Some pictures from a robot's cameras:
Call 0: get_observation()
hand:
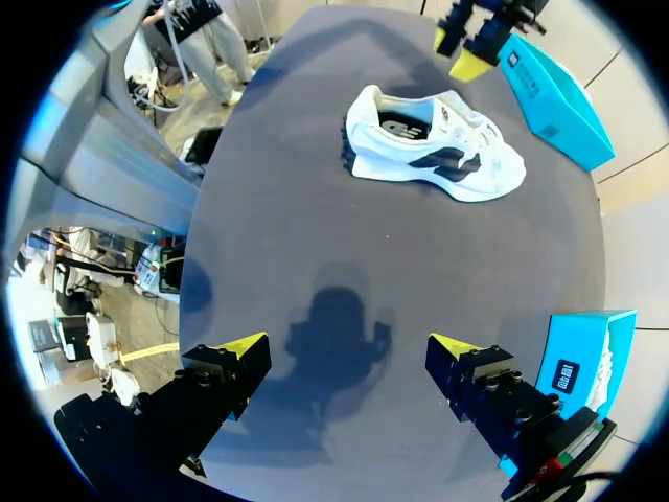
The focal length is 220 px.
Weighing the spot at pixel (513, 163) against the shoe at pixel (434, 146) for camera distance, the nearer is the shoe at pixel (434, 146).
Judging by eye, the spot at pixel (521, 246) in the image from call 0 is 285 millimeters from the camera.
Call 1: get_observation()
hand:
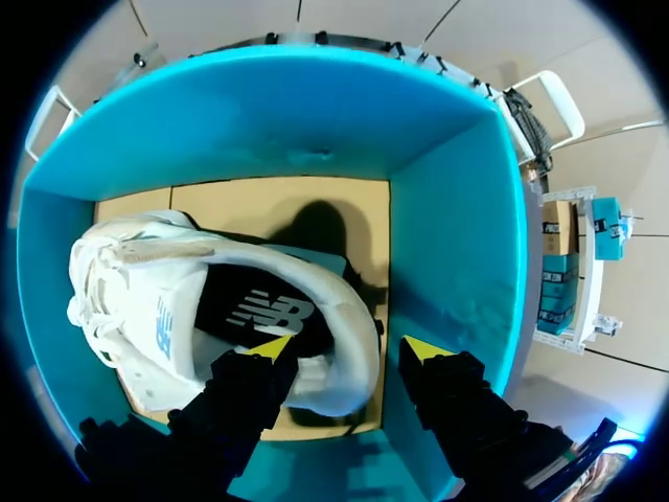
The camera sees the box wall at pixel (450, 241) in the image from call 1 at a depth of 119 millimeters.
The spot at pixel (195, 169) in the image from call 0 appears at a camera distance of 771 millimeters.
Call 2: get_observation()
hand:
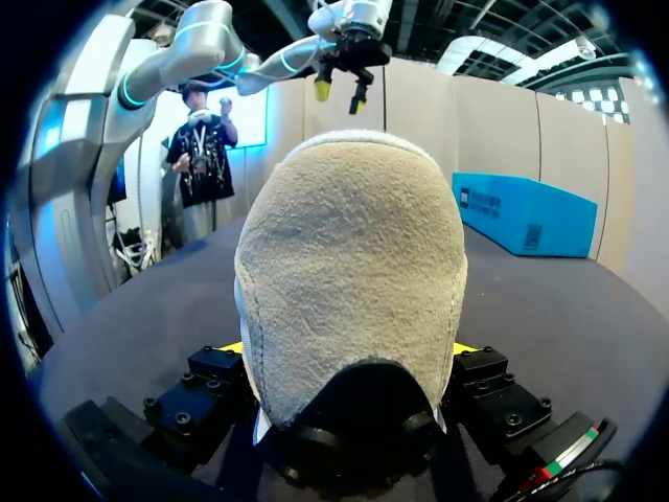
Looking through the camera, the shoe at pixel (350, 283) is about 56 millimeters away.
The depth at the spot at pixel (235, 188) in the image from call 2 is 1770 millimeters.
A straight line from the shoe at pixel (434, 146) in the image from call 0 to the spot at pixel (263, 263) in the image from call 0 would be 255 millimeters long.
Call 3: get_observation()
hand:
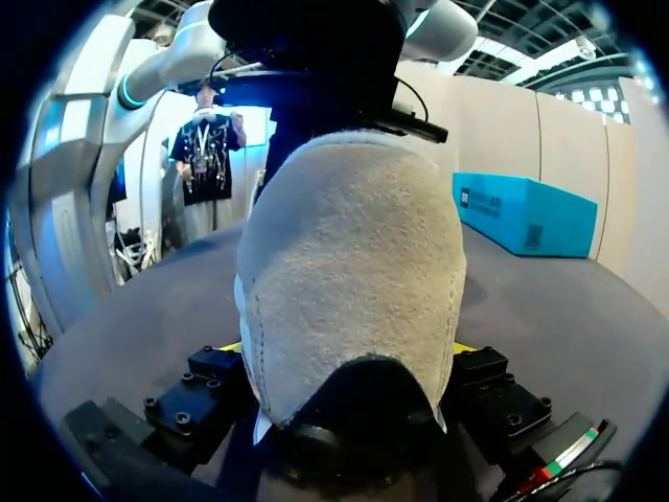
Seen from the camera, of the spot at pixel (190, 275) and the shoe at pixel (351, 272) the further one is the spot at pixel (190, 275).
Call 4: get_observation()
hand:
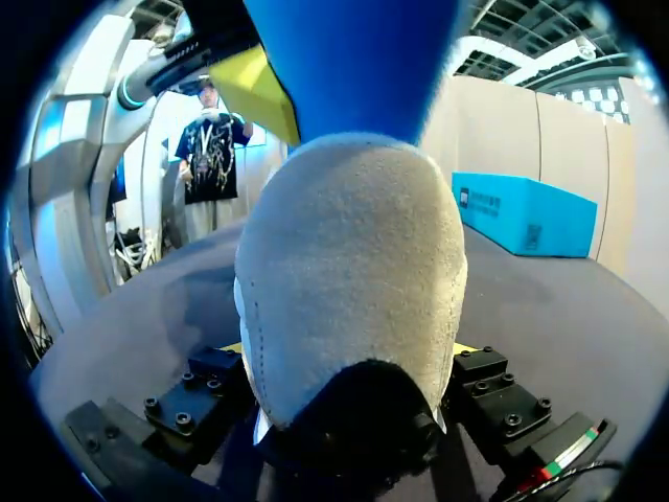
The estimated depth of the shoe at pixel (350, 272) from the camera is 54 millimeters.
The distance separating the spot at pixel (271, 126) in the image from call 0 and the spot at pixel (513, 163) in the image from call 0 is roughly 394 millimeters.
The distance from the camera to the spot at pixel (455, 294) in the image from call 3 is 62 millimeters.
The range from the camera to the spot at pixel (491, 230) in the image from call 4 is 395 millimeters.
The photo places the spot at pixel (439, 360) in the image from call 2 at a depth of 60 millimeters.
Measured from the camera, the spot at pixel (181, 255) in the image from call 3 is 312 millimeters away.
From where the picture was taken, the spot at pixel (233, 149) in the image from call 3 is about 1240 millimeters away.
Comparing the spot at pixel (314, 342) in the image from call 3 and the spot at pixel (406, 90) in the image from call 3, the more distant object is the spot at pixel (406, 90) in the image from call 3.
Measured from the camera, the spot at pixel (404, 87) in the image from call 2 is 1264 millimeters away.
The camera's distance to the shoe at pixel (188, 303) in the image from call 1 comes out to 73 millimeters.
